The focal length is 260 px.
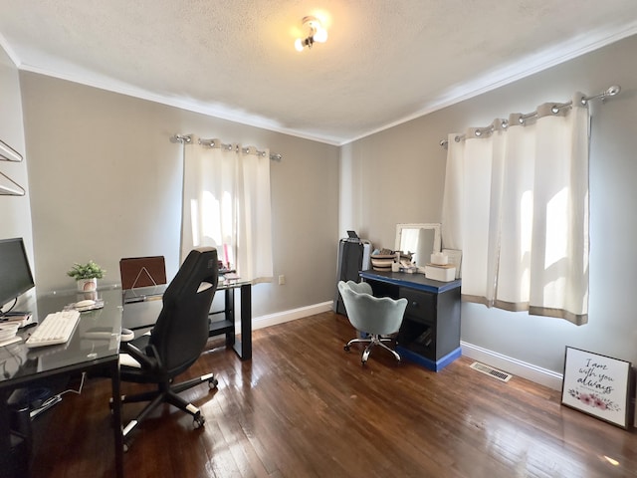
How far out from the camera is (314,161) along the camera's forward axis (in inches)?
140

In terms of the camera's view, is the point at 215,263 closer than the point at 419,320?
Yes

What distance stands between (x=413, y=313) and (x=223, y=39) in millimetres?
2565

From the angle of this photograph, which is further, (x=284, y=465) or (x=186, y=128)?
(x=186, y=128)

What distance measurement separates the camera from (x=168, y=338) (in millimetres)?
1439

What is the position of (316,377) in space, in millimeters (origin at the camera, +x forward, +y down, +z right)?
(2152, 1151, -21)

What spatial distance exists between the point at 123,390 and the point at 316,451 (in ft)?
5.19

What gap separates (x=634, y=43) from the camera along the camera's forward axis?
5.29 ft

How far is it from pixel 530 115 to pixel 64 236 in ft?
12.4

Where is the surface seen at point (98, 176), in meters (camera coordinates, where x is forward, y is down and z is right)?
(2.22, -0.53, -1.89)

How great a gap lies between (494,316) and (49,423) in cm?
334

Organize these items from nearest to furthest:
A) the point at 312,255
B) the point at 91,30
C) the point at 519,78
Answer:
1. the point at 91,30
2. the point at 519,78
3. the point at 312,255

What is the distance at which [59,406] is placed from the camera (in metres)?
1.78

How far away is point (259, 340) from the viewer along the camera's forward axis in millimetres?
2850

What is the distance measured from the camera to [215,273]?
168cm

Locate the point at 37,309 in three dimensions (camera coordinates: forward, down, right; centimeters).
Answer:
(166, 45, -179)

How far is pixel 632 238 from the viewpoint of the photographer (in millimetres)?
1641

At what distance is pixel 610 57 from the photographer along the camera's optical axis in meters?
1.69

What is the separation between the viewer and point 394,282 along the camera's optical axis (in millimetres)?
2449

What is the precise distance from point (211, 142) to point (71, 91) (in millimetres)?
1088

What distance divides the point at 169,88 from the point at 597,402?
13.0 feet

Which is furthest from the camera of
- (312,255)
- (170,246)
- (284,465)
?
(312,255)

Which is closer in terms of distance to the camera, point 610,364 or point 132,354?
point 132,354
